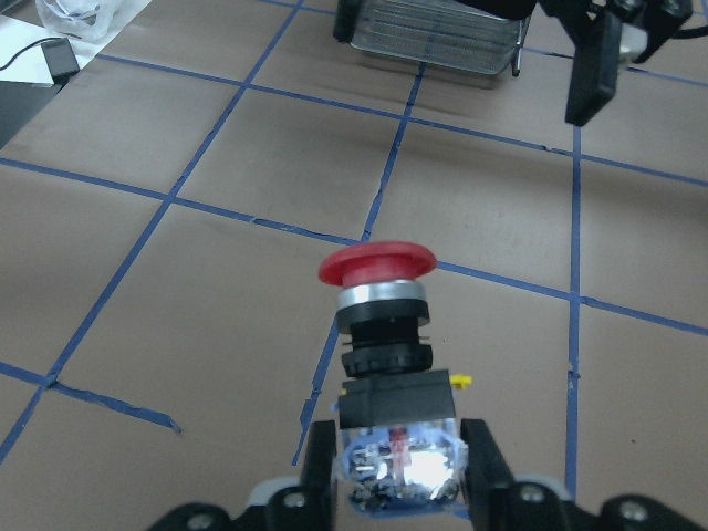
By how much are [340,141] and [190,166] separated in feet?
0.64

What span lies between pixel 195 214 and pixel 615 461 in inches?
19.74

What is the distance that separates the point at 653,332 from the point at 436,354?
9.39 inches

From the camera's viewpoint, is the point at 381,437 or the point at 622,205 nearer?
the point at 381,437

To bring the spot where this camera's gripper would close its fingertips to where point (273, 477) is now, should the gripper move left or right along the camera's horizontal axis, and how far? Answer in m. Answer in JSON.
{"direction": "left", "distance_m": 0.084}

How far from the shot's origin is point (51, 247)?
21.88 inches

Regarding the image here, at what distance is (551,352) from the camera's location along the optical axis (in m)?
0.52

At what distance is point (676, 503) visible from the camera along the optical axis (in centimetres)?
44.1

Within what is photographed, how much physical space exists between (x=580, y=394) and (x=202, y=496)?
35.6 centimetres

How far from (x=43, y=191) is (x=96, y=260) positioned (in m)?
0.13

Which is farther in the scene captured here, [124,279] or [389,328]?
[124,279]

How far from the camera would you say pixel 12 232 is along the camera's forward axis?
22.17 inches

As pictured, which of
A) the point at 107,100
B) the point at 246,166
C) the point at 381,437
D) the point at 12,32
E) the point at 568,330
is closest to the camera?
the point at 381,437

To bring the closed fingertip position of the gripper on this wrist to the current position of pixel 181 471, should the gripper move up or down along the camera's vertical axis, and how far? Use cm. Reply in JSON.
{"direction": "down", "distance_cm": 11.6}

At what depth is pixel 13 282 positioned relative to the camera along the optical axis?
1.729 feet

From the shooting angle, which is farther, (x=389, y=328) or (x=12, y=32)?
(x=12, y=32)

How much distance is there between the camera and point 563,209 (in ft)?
2.09

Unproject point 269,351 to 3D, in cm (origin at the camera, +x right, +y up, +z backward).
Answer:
(-8.7, -8.5, -49.9)

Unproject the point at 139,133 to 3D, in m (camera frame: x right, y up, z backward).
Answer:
(-0.286, 0.172, -0.668)

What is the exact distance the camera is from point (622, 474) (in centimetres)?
45.3

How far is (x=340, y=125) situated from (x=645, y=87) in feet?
1.63

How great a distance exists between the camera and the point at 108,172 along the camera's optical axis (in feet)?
2.05

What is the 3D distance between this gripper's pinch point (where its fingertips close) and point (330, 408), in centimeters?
31.1

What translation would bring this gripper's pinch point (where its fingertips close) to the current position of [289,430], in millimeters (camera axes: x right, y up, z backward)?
(-74, -90, -295)

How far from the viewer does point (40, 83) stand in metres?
0.72

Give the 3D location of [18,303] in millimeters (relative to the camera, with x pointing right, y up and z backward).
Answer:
(-343, -39, -514)

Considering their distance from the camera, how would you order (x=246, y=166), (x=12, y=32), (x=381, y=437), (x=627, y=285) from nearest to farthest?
1. (x=381, y=437)
2. (x=627, y=285)
3. (x=246, y=166)
4. (x=12, y=32)
